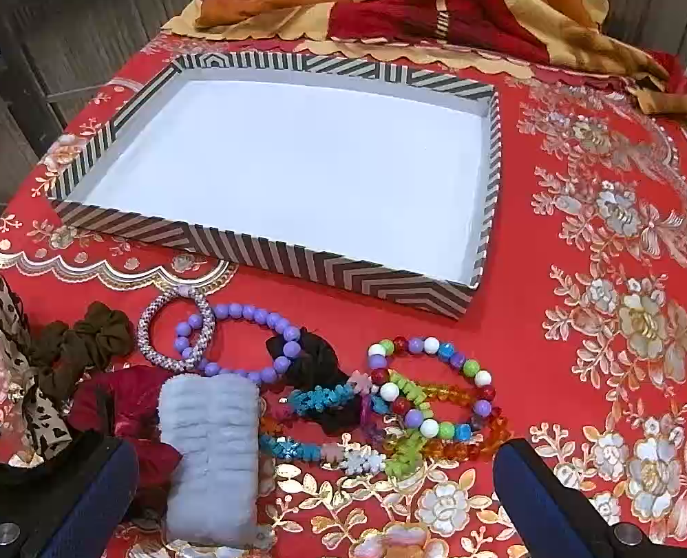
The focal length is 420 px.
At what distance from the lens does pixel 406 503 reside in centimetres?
19.3

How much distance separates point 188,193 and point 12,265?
6.79 inches

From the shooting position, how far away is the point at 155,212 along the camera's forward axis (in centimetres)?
30.6

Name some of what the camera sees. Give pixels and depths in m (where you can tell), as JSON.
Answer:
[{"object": "striped tray", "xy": [278, 257], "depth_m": 0.251}, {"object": "grey ribbed clip", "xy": [213, 457], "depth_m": 0.173}, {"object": "bench", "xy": [650, 261], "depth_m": 0.279}, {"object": "purple bead bracelet", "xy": [237, 340]}, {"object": "sparkly bangle", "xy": [175, 329]}]

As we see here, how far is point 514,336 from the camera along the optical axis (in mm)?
246

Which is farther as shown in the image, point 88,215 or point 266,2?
point 266,2

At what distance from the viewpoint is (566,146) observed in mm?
354

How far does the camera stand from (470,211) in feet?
0.97

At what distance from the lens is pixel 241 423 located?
0.18 meters

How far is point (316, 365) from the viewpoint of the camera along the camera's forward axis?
0.710ft

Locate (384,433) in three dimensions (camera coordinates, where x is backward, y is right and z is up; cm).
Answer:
(-20.3, 2.1, -7.7)

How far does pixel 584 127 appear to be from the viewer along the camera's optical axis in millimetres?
374

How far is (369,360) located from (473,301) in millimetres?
85

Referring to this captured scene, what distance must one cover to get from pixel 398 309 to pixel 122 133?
0.998 feet

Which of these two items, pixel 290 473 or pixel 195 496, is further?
pixel 290 473

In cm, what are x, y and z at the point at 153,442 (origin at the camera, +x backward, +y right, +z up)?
(-17.5, -8.9, -7.6)

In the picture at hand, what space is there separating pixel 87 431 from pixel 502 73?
0.52 meters

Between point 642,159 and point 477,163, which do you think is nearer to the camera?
point 477,163
